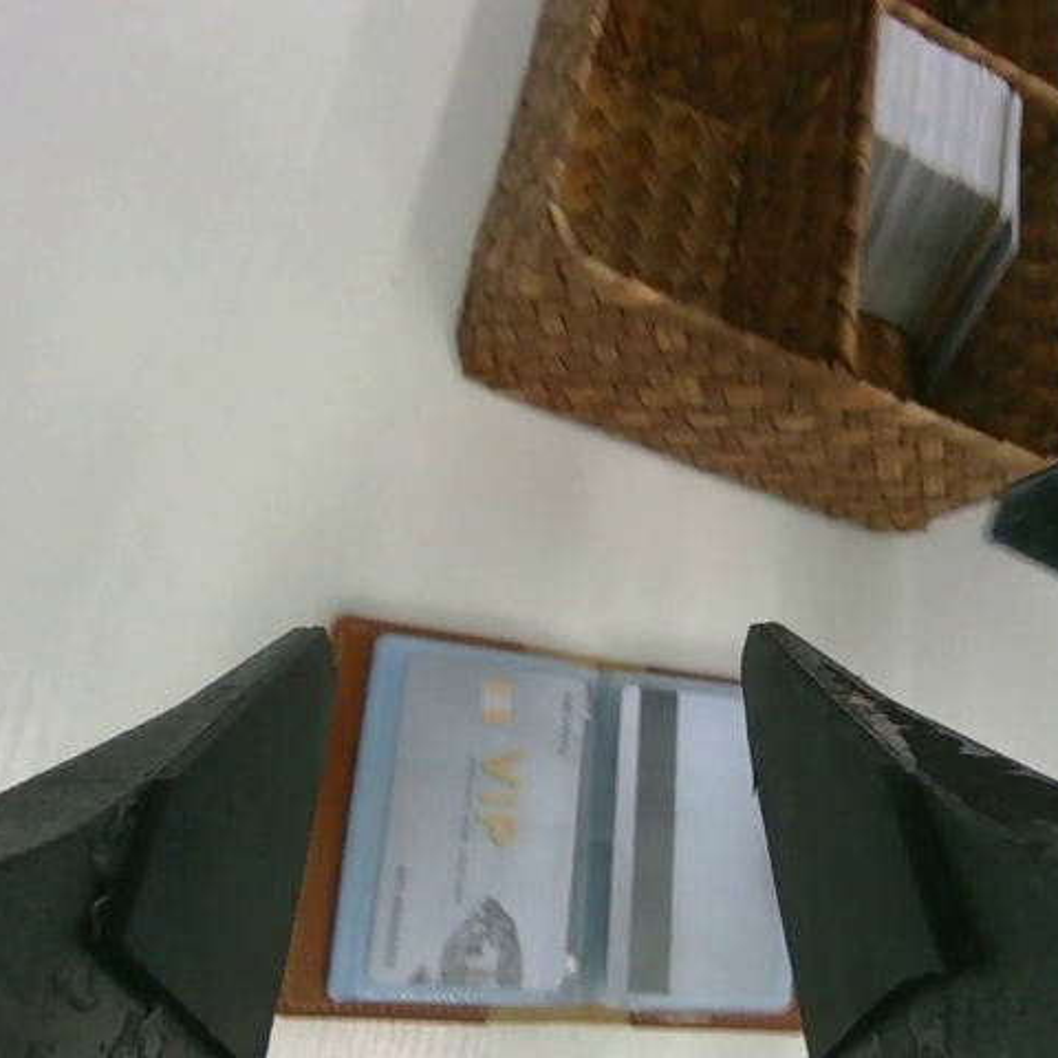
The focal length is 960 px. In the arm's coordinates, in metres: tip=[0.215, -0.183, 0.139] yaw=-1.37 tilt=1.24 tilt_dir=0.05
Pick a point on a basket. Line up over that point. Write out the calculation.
Basket: at (662, 318)
Where the gripper would land: (360, 736)
Offset right in the picture ≈ 0.057 m
Offset up in the picture ≈ 0.102 m
Picture right, in the arm's axes = (cos(yaw), sin(yaw)) = (cos(-1.37), sin(-1.37)) = (0.199, -0.980)
Picture up, in the arm's axes = (-sin(yaw), cos(yaw)) = (0.980, 0.199)
Move = offset right × picture right + offset up × picture up = 0.057 × (0.199, -0.980) + 0.102 × (0.980, 0.199) = (0.111, -0.036) m
New position = tip + move = (0.215, -0.183) + (0.111, -0.036) = (0.326, -0.219) m
Distance to move = √(0.111² + (-0.036)²) = 0.117 m
Lined up before the move (within 0.02 m)? 0.117 ≥ 0.02, so no
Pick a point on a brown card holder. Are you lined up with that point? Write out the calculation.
Brown card holder: at (305, 1001)
Where the gripper would land: (360, 736)
Offset right in the picture ≈ -0.009 m
Offset up in the picture ≈ -0.066 m
Picture right, in the arm's axes = (cos(yaw), sin(yaw)) = (cos(-1.37), sin(-1.37)) = (0.199, -0.980)
Picture up, in the arm's axes = (-sin(yaw), cos(yaw)) = (0.980, 0.199)
Move = offset right × picture right + offset up × picture up = -0.009 × (0.199, -0.980) + (-0.066) × (0.980, 0.199) = (-0.066, -0.004) m
New position = tip + move = (0.215, -0.183) + (-0.066, -0.004) = (0.149, -0.187) m
Distance to move = √((-0.066)² + (-0.004)²) = 0.066 m
Lined up (within 0.02 m)? 0.066 ≥ 0.02, so no
